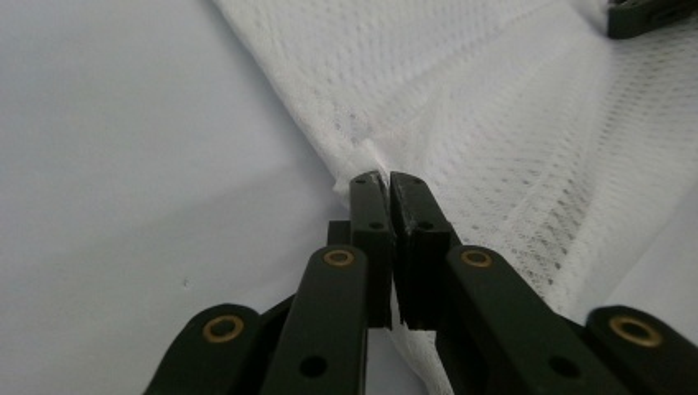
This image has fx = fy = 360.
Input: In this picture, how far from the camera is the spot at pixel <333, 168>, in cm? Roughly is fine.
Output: 12
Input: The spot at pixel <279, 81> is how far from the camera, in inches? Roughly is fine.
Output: 5
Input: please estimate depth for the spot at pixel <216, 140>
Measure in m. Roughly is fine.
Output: 0.12
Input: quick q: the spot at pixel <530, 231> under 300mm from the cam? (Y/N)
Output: Y
